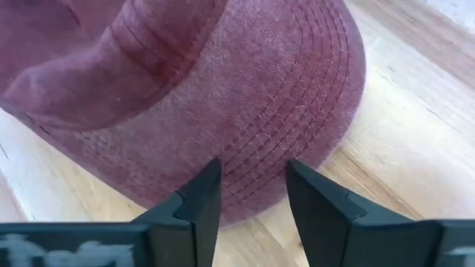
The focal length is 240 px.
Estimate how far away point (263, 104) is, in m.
0.119
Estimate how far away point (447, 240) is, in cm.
3.5
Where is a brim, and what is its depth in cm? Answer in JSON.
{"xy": [257, 110], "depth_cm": 11.9}
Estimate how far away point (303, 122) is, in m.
0.115
